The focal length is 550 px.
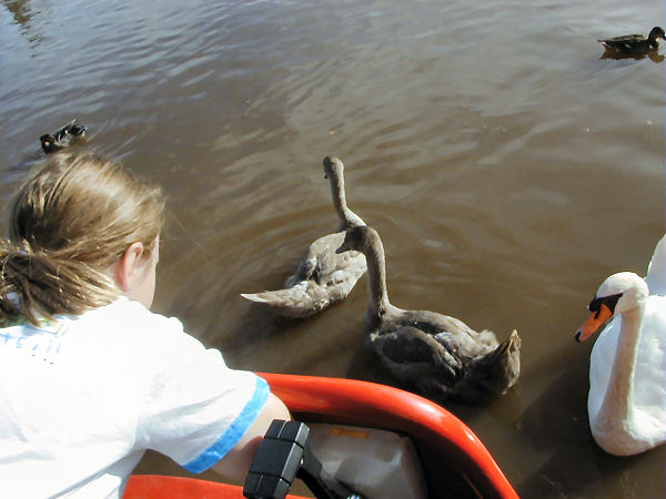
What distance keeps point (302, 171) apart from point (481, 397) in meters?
3.60

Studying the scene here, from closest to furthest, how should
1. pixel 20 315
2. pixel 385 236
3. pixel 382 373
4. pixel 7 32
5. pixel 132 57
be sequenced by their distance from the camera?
pixel 20 315 < pixel 382 373 < pixel 385 236 < pixel 132 57 < pixel 7 32

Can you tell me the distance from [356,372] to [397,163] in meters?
2.75

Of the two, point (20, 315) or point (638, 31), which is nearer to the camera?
point (20, 315)

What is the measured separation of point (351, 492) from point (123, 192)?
142 centimetres

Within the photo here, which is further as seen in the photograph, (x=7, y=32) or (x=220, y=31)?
(x=7, y=32)

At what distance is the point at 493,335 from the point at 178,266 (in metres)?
3.15

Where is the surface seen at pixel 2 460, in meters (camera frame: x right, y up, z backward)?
(-0.88, -0.56, -1.46)

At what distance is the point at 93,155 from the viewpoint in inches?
79.0

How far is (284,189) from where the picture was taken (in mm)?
6160

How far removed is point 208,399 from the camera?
1587mm

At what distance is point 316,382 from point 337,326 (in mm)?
2325

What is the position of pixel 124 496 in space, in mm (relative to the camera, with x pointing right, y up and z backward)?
(-1061, -1259, -2812)

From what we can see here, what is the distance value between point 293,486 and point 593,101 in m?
5.42

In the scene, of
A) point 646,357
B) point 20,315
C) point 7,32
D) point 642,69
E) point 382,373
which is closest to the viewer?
point 20,315

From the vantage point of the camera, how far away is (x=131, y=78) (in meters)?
9.55

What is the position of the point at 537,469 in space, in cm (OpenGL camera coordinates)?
(120, -129, -322)

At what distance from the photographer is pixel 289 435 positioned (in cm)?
162

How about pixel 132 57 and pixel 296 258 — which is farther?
pixel 132 57

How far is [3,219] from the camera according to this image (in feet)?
21.7

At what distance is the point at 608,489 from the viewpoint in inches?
121

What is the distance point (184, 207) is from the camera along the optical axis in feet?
20.5

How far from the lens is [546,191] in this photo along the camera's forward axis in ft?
17.4
